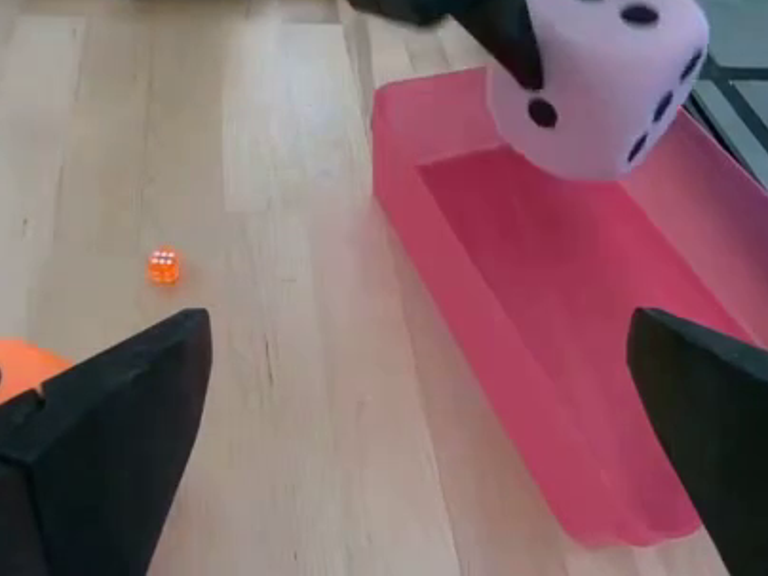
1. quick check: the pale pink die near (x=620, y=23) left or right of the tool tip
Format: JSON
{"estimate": "right"}
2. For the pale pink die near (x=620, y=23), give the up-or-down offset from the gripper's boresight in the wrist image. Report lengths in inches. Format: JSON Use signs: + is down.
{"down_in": -1.8}
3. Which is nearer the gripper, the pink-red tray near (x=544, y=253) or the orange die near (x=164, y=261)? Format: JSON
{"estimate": "orange die"}
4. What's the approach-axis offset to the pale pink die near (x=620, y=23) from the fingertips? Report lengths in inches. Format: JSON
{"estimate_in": 7.1}
